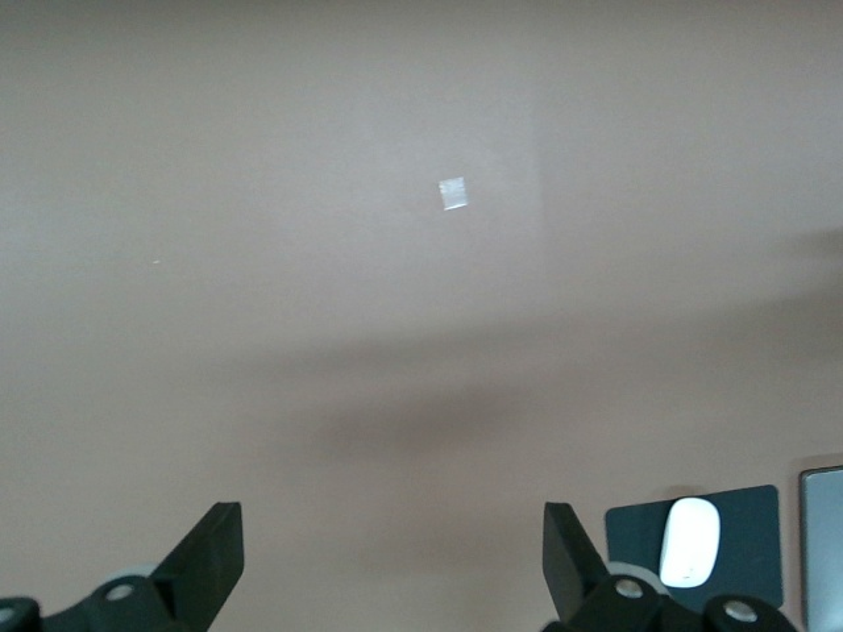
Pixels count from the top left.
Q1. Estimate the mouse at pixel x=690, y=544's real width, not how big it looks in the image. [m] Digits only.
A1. 0.065

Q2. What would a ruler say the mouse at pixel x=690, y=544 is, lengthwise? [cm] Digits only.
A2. 11.0

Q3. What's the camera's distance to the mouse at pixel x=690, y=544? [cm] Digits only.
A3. 58.8

